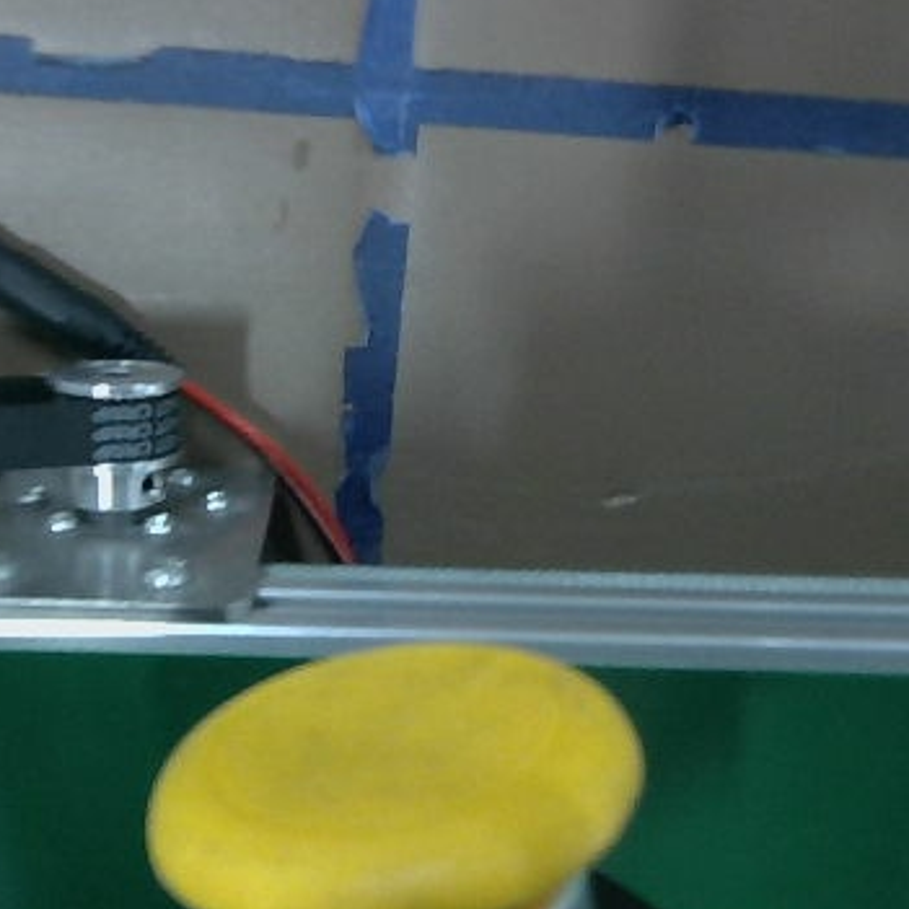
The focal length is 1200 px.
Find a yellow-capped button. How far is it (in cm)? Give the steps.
Location: (392, 796)
Edge pixels: (149, 836), (642, 754)
Size in the image = sqrt((642 - 149)^2 + (836 - 754)^2) = 500 px
Physical size: about 5.2 cm
Depth = focal length * physical size / size in the image = 1200 * 5.2 / 500 = 12.5 cm
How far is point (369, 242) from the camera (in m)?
0.22
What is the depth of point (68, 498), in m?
0.20
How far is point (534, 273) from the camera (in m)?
0.22
